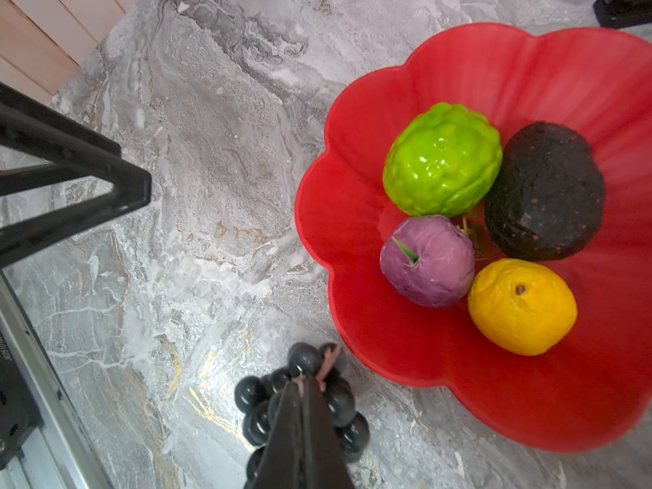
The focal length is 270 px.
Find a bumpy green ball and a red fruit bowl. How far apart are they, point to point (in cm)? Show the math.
Bumpy green ball: at (444, 157), depth ≈ 16.1 cm
Red fruit bowl: at (594, 80), depth ≈ 18.0 cm
Gap across the image ≈ 12.1 cm
Depth gap = 18.0 − 16.1 = 1.9 cm
Straight-line distance = √(gap across the image² + depth gap²) = √(12.1² + 1.9²) = 12.2 cm
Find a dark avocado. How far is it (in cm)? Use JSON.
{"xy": [545, 197], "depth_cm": 15.1}
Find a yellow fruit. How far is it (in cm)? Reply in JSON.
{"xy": [520, 299], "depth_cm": 14.4}
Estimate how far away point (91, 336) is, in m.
0.27
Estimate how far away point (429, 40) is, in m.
0.20
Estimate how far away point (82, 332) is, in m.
0.28
